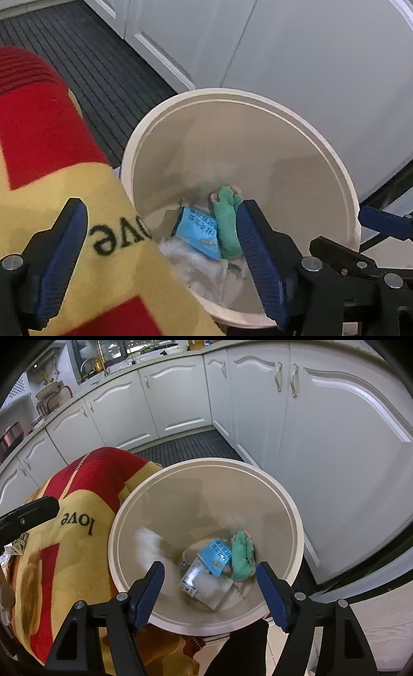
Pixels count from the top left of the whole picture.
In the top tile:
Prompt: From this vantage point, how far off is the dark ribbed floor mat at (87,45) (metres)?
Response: 0.971

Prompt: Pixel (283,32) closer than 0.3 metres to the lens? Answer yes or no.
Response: No.

